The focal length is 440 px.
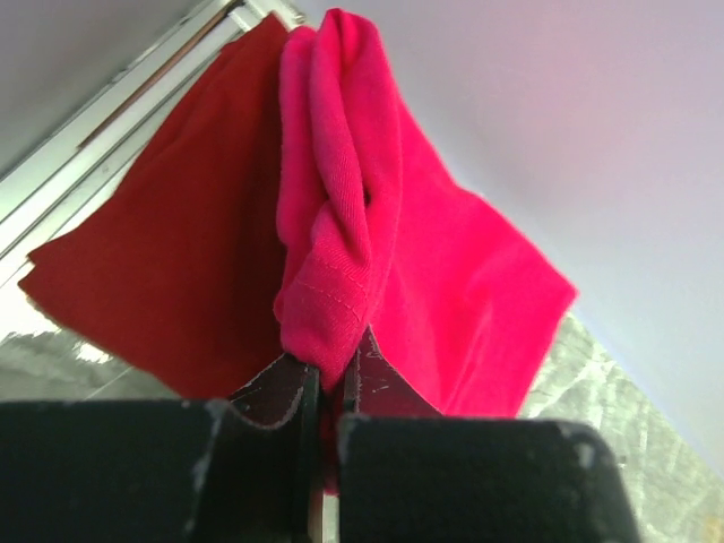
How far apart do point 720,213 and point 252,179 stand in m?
0.30

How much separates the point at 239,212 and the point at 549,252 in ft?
0.94

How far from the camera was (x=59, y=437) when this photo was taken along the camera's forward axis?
0.105 feet

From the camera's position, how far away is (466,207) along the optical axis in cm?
29.1

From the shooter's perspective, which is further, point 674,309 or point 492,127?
point 674,309

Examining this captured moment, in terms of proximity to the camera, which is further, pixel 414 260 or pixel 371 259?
pixel 414 260

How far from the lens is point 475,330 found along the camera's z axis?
0.27 metres

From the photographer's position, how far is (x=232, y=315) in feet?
0.72

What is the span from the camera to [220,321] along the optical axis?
21.7 centimetres

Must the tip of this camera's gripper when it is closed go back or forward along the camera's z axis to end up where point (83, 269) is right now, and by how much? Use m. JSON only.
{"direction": "forward", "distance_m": 0.036}

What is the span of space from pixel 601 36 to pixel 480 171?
131mm

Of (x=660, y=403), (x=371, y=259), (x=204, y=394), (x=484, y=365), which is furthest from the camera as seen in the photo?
(x=660, y=403)

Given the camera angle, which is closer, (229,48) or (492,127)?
(229,48)

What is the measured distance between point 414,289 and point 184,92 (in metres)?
0.18

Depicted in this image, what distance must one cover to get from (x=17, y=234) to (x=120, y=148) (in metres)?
0.07

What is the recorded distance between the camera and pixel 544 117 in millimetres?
292

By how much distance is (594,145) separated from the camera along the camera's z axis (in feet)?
0.96

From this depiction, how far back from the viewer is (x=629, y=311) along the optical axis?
0.41 m

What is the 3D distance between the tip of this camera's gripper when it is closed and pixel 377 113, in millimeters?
85

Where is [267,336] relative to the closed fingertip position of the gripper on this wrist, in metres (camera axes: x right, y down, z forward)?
(-0.041, 0.014, 0.076)

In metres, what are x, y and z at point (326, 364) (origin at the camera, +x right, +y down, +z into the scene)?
(-0.008, 0.020, 0.100)

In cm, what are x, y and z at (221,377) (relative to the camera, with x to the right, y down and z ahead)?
(-6.8, 5.0, 21.4)

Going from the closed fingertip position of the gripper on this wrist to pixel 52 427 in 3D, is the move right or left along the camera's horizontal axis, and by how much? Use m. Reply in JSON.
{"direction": "left", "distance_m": 0.017}

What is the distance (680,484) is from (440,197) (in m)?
0.51

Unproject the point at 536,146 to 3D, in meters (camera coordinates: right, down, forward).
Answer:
(0.126, -0.091, 0.314)

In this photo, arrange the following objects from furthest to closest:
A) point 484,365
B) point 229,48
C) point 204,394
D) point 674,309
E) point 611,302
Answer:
1. point 611,302
2. point 674,309
3. point 484,365
4. point 229,48
5. point 204,394

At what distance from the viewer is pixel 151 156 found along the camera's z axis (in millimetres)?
216
